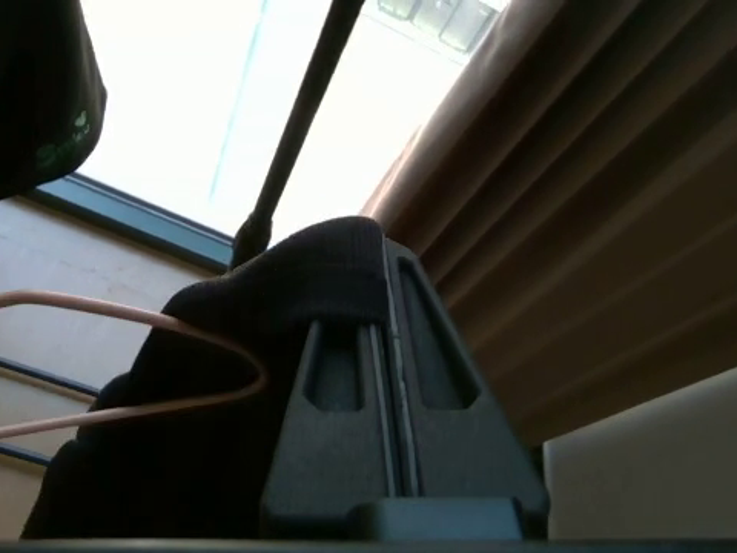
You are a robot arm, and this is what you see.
Between the point at <11, 45> and the point at <106, 335>, the object deeper in the scene is the point at <106, 335>.
Out of the point at <14, 232> and the point at <69, 96>, closest to the camera is the point at <69, 96>.
The range from the camera to the point at <464, 180> is 29 in.
The point at <79, 326> sits 42 in from the camera.
The estimated depth of the point at <138, 231> from the camera is 49 in.
A string stretched from the point at <79, 326> to the point at <69, 96> would measure 26 in.
